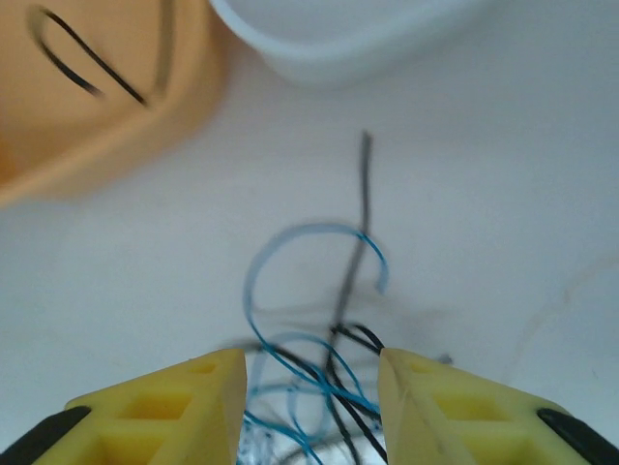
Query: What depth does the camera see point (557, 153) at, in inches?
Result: 8.2
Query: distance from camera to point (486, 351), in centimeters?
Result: 21.0
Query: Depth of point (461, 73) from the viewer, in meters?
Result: 0.212
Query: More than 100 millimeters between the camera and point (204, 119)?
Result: Yes
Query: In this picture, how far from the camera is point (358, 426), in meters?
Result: 0.215
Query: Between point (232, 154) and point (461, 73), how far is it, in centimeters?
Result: 13.8
